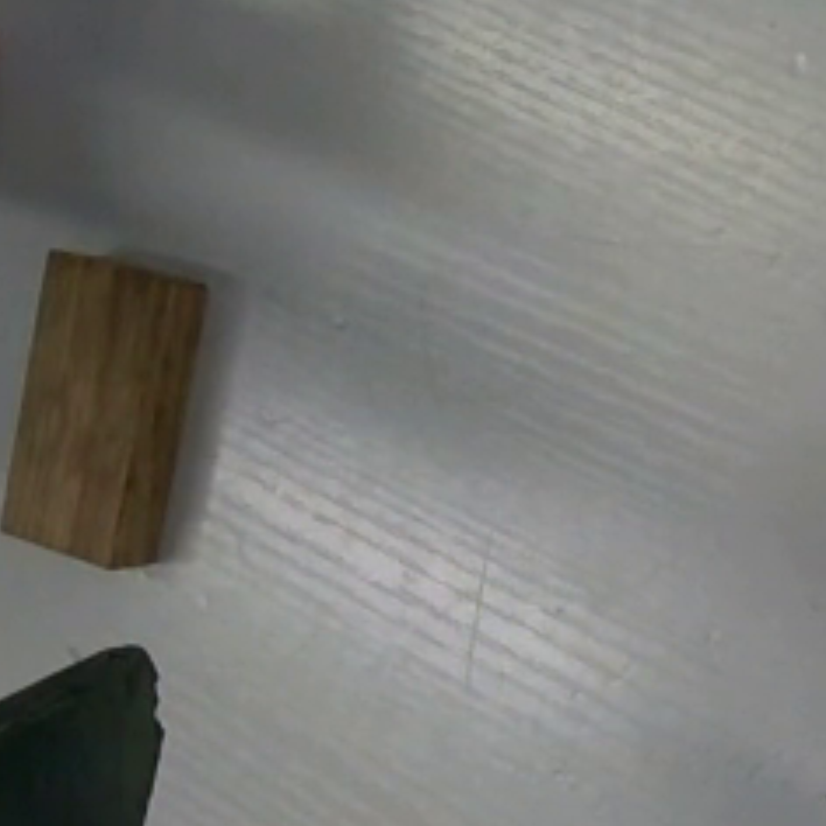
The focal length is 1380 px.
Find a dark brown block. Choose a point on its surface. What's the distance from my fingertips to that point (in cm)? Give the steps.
Where the fingertips would meet: pixel (546, 685), depth ~ 14.9 cm
Dark brown block: pixel (120, 327), depth ~ 26.9 cm
Forward = object depth - fingertip depth = 26.9 - 14.9 = 12.0 cm
Right of the fingertips ~ -8.8 cm
Down from the fingertips ~ -5.5 cm
Distance = sqrt(forward**2 + right**2 + down**2) = sqrt(12.0**2 + (-8.8)**2 + (-5.5)**2) = 15.9 cm
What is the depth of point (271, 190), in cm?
27.3
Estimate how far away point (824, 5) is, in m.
0.23
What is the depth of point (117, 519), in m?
0.27
